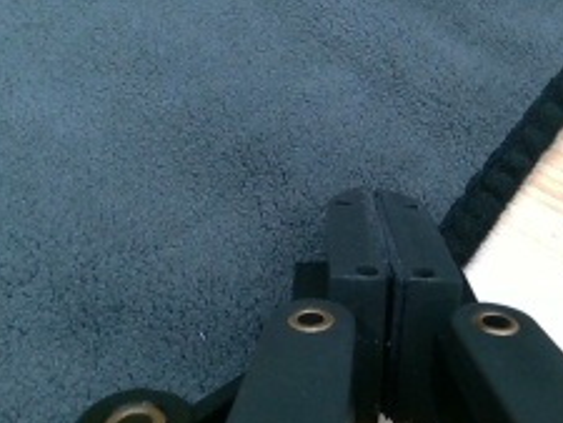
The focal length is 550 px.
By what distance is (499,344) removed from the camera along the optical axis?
0.204 feet

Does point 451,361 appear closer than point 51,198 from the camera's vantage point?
Yes

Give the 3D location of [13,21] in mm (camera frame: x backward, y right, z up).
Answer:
(-132, -62, 44)

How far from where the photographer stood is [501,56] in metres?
0.125

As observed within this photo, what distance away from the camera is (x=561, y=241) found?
11.6 centimetres

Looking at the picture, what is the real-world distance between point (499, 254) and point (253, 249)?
0.168ft

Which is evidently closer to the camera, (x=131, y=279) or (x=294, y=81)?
(x=131, y=279)

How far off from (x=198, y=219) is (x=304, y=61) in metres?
0.047

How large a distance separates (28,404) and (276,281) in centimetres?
4.2

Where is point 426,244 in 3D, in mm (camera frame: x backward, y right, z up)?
(-79, 22, -5)

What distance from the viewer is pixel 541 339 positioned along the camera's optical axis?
63mm

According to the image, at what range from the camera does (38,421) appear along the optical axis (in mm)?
84

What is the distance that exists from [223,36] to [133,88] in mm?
26

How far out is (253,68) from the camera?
0.403ft

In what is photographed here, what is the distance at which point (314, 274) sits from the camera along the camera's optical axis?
8.4 cm

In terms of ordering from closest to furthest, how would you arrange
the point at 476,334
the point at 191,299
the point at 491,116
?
the point at 476,334, the point at 191,299, the point at 491,116

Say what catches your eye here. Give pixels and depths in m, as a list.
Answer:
- grey cloth (108, 131): 0.112 m

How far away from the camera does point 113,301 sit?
0.093 meters
